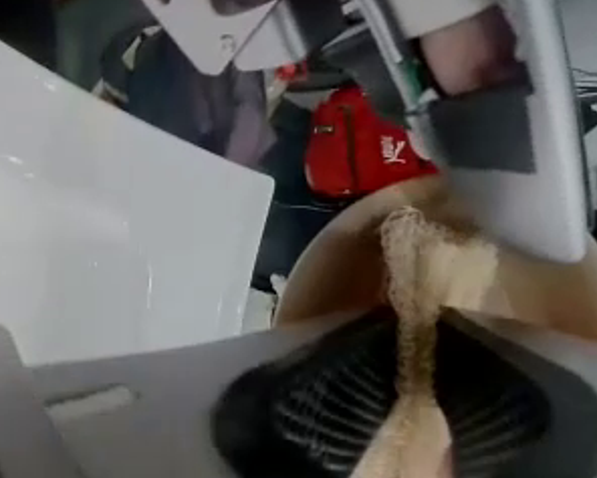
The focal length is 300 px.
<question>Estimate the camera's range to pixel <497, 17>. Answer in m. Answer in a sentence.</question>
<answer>From where the picture was taken, pixel <497, 17> is about 0.041 meters away.</answer>
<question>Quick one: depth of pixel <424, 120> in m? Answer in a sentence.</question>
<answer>Measured from the camera, pixel <424, 120> is 0.068 meters away.</answer>
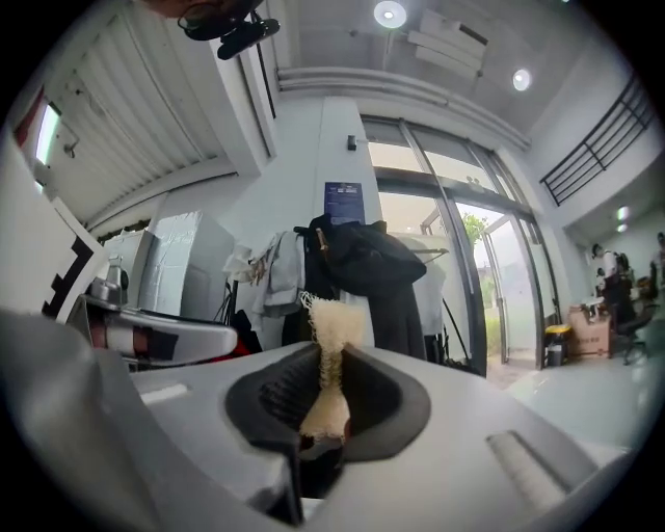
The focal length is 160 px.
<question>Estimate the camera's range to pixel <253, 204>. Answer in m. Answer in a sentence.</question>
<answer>From where the picture was taken, pixel <253, 204> is about 1.164 meters away.</answer>
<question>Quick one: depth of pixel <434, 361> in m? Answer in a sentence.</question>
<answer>Measured from the camera, pixel <434, 361> is 0.573 meters away.</answer>
